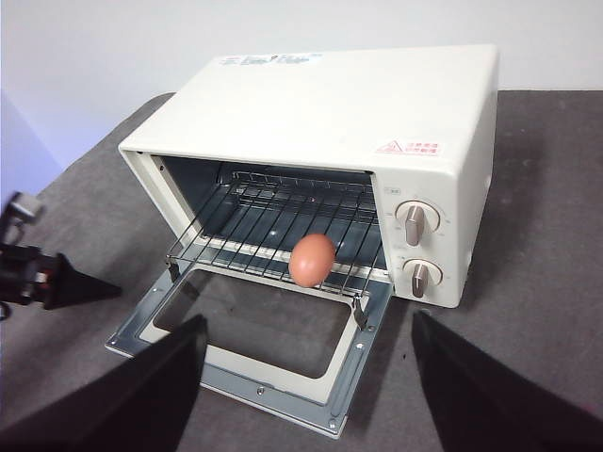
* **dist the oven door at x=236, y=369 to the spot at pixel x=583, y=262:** 15.3 in
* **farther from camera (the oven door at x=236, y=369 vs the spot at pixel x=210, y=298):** the spot at pixel x=210, y=298
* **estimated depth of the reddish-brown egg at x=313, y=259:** 16.6 in
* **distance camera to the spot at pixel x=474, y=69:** 15.7 in
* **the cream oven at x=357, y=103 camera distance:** 16.0 in
